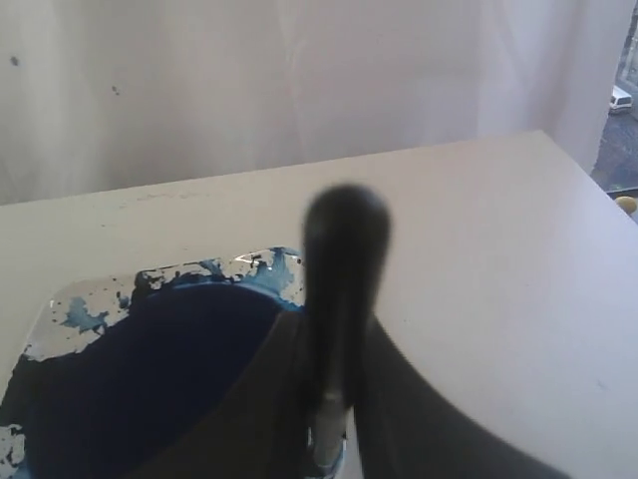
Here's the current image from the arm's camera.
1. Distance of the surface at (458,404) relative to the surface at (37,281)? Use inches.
Approximately 16.0 inches.
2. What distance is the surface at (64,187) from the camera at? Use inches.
Approximately 27.3 inches.
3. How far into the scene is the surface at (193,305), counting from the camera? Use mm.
Approximately 427 millimeters.
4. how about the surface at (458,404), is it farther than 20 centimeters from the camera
Yes.
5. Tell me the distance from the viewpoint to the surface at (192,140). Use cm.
Approximately 66.7 centimeters.
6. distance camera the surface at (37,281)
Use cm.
Approximately 48.9 centimeters.
